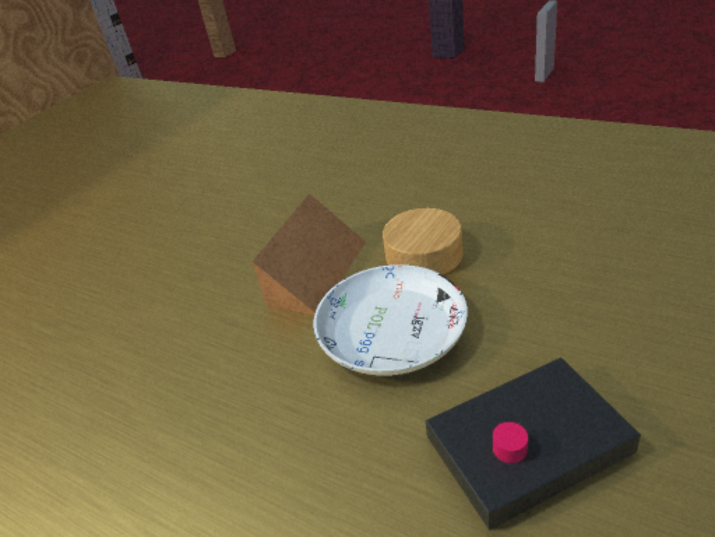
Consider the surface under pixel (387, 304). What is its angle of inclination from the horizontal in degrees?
0°.
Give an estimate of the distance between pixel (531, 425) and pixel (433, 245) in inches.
5.2 inches.
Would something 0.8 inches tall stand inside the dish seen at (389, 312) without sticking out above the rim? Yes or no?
No.
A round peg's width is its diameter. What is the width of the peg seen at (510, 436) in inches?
0.6 inches.
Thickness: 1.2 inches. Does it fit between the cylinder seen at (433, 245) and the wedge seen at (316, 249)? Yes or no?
No.
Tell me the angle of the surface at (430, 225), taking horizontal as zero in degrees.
0°.
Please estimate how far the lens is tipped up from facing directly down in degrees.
52°.
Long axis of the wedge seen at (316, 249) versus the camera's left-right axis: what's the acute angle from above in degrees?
67°.
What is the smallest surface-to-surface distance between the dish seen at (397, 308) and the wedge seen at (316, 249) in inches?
0.4 inches.
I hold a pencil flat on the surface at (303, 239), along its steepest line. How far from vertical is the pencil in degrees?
46°.
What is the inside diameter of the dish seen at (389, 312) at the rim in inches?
3.2 inches.
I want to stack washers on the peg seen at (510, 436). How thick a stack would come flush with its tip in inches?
0.3 inches.
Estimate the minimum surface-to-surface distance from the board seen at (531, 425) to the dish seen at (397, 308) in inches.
1.2 inches.
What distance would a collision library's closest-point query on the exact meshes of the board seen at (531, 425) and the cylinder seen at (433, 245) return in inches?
3.9 inches.
